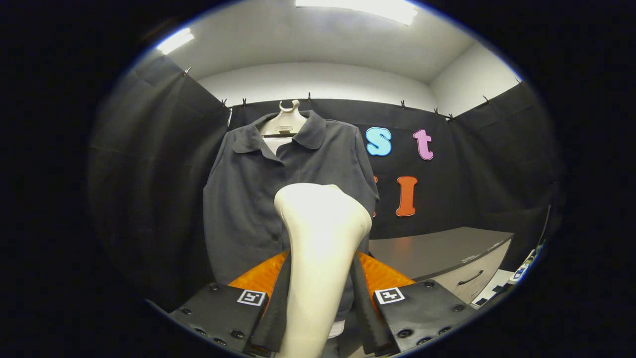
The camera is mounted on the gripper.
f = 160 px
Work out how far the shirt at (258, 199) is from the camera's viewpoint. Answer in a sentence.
It's roughly 38.5 cm from the lens.
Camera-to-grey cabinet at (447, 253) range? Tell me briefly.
About 33.3 cm.
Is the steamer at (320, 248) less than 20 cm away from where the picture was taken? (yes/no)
Yes
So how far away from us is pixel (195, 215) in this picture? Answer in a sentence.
That's 78.4 cm.
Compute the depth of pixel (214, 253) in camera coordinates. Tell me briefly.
About 31.9 cm.
